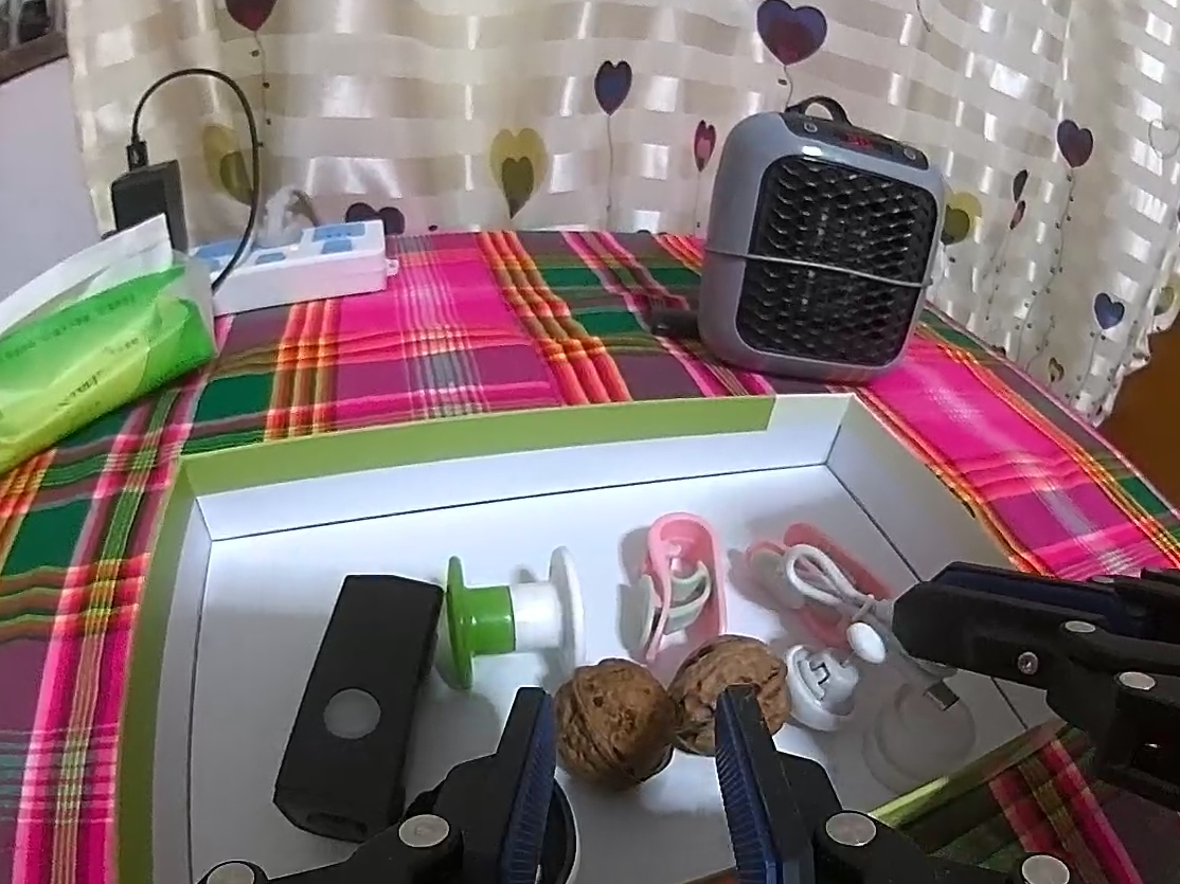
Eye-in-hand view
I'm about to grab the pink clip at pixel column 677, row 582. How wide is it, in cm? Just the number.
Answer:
2.3
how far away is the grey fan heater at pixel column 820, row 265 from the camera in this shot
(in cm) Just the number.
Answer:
27.7
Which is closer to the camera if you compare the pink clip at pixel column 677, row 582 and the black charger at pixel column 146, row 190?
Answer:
pink clip
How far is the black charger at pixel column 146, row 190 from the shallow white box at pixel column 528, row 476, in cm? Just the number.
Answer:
30.8
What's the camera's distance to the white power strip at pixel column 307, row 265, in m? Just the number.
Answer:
0.316
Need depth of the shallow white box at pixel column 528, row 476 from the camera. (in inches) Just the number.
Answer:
8.4
